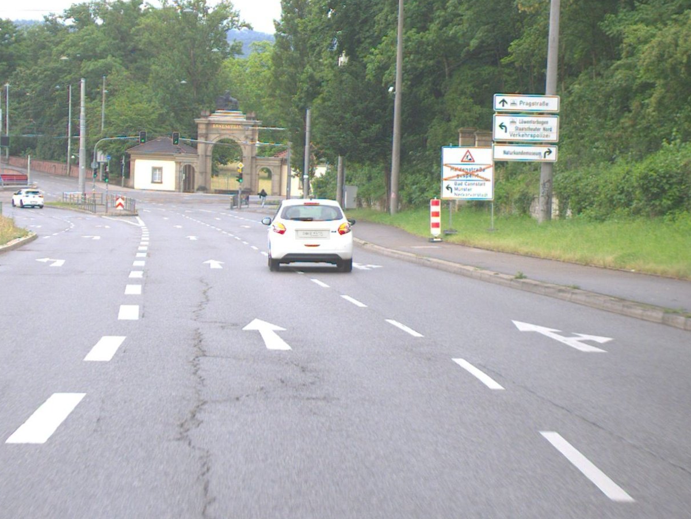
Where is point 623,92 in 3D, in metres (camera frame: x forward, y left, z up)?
(67.88, -9.52, 5.69)

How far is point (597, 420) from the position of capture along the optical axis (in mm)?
13434

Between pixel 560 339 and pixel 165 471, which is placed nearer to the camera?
pixel 165 471

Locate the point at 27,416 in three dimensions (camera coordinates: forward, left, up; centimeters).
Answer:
(1332, 215, -105)

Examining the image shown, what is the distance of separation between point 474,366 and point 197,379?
2745mm

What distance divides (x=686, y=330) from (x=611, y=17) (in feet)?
175

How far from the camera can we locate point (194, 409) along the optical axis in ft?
45.3

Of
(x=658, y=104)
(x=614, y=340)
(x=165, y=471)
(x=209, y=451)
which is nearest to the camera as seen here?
(x=165, y=471)

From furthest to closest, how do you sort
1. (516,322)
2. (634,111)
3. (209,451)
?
(634,111) → (516,322) → (209,451)

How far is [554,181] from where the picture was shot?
7096cm

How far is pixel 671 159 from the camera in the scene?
50.7 metres

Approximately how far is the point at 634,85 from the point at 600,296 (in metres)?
35.9

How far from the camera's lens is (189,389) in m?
15.2

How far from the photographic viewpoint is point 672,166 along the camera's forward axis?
5058 cm

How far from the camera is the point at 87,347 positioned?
18.5 meters

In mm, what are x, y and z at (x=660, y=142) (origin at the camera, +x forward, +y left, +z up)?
(60496, -9608, 3551)

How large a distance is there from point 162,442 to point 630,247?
1132 inches

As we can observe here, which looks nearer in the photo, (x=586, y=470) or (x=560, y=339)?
(x=586, y=470)

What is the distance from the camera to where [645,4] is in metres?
65.4

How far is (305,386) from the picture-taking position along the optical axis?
15351mm

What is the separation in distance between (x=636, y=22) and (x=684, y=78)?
4895 millimetres

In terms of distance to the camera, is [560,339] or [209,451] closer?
[209,451]

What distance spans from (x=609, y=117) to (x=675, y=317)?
139 feet
